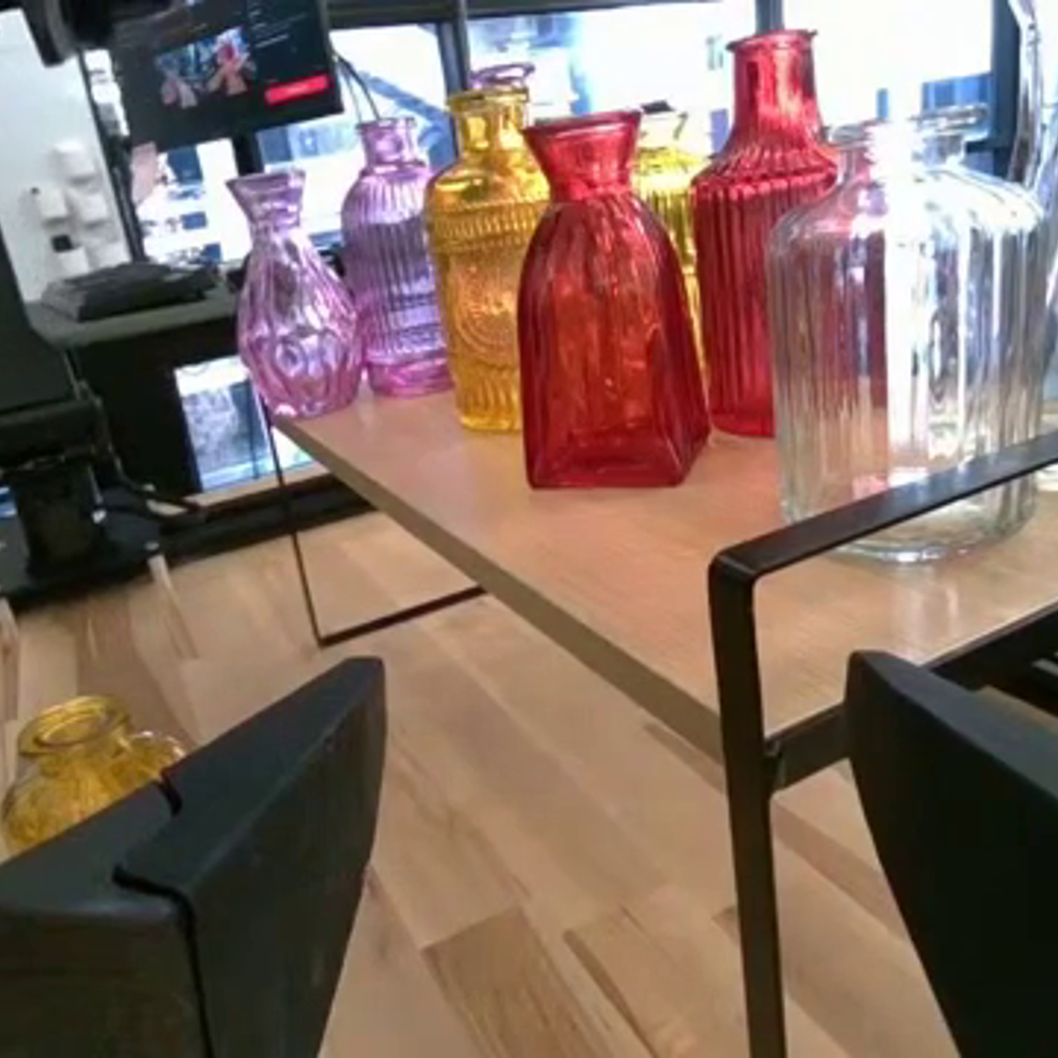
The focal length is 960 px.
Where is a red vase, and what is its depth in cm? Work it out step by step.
Pixel: (606, 333)
Edges: (597, 116), (618, 486)
Size in pixels = √((618 − 597)² + (486 − 116)²) = 371 px
Physical size ≈ 11.1 cm
Distance from the camera = focal length × physical size ÷ size in pixels = 960 × 11.1 ÷ 371 = 28.7 cm
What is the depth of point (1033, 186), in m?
0.23
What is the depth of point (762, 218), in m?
0.31
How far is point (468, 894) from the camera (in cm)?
35.0
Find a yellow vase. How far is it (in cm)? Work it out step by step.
Pixel: (489, 195)
Edges: (459, 417), (502, 87)
Size in pixels = √((502 − 459)² + (417 − 87)²) = 333 px
Physical size ≈ 12.7 cm
Distance from the camera = focal length × physical size ÷ size in pixels = 960 × 12.7 ÷ 333 = 36.6 cm
